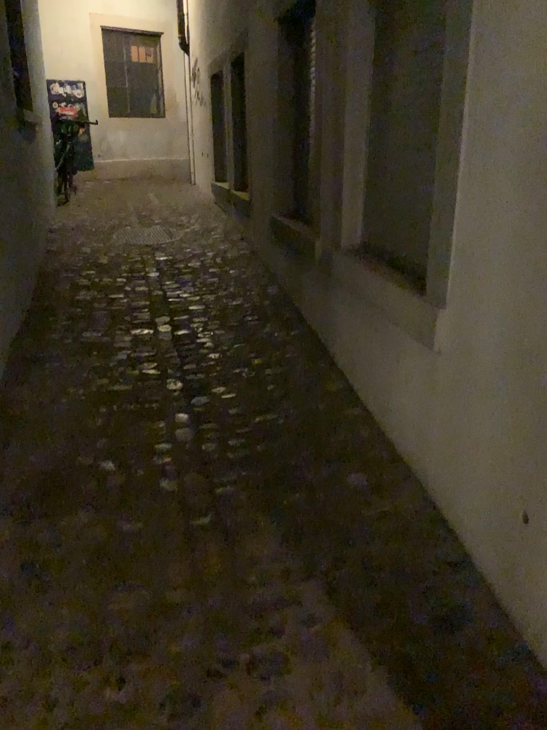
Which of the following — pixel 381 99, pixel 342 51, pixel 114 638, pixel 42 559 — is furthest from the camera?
pixel 342 51

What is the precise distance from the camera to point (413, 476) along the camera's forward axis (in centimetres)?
212

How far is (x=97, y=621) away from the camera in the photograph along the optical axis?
5.19 feet

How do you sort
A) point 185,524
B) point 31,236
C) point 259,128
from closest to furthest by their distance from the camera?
point 185,524, point 31,236, point 259,128

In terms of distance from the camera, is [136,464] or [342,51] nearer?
[136,464]

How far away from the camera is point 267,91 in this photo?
400 cm

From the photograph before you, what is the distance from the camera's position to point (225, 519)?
1.98 meters

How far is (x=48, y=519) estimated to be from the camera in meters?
1.93

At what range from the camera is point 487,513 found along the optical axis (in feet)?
5.31

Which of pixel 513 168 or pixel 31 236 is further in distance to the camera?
pixel 31 236

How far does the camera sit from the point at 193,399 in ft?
8.91

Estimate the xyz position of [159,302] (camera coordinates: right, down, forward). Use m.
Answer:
(-0.73, -0.36, 3.92)

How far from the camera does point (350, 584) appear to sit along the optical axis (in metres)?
1.69

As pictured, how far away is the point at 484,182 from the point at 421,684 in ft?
4.04

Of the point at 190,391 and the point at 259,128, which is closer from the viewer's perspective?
the point at 190,391

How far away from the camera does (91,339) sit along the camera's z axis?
10.9 feet

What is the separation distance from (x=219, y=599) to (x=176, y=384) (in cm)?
133

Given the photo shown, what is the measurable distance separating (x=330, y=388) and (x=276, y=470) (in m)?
0.68

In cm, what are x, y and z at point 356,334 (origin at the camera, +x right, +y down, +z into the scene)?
(37, -10, 269)

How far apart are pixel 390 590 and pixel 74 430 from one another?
1.41m

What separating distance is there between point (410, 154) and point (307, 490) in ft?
4.13

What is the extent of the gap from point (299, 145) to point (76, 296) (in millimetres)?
1742

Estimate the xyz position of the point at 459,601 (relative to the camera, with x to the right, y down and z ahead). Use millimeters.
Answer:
(503, 659, 1628)
